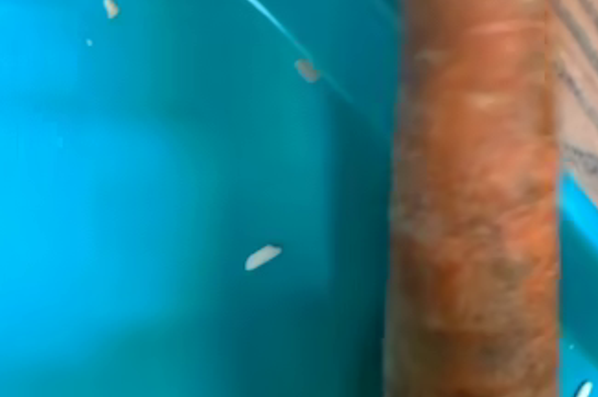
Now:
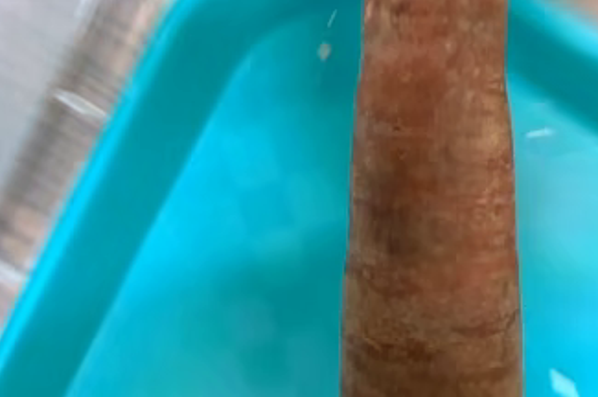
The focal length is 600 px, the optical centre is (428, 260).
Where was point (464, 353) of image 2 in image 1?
moved
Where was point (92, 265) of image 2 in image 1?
out of view
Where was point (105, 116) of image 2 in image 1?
out of view
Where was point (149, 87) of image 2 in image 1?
out of view
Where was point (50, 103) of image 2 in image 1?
out of view
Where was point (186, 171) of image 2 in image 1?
out of view
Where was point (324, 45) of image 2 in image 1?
out of view
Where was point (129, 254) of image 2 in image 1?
out of view
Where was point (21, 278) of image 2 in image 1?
out of view
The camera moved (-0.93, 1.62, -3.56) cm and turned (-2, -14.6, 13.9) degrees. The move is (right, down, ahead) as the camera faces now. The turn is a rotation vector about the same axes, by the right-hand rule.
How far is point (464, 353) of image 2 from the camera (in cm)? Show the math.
Match in image 1: it moved, so can't triangulate
Depth ≈ 8.0 cm
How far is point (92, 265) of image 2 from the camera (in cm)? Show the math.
Match in image 1: out of view, so can't triangulate
Depth ≈ 13.7 cm
